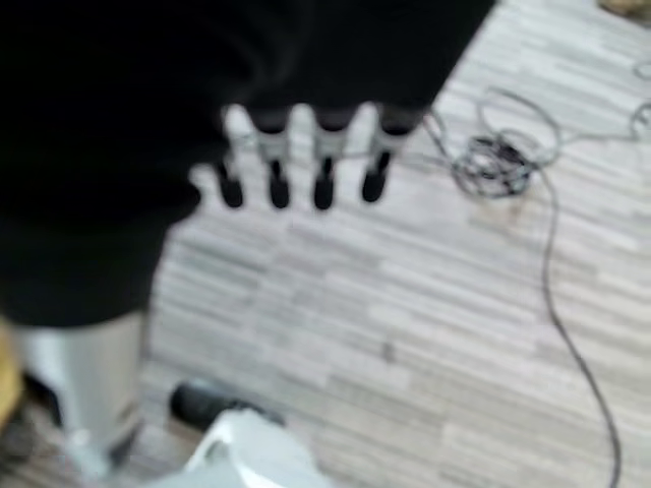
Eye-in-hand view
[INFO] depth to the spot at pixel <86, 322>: 2.9 inches
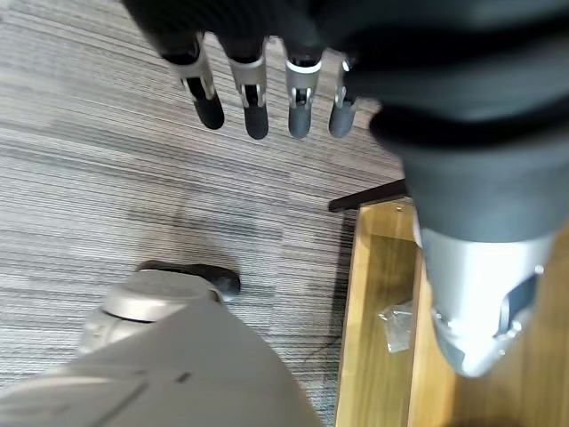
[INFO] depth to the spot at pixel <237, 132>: 23.7 inches
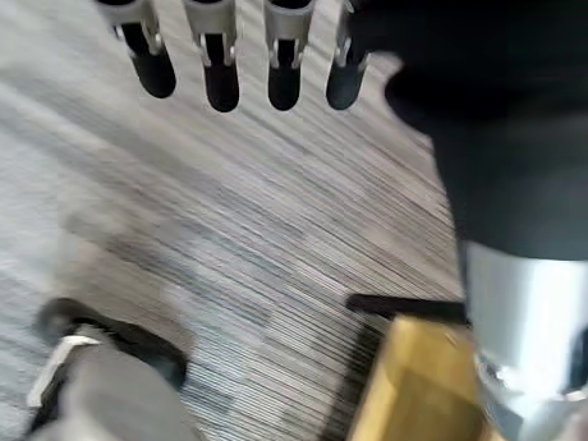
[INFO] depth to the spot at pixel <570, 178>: 2.5 inches
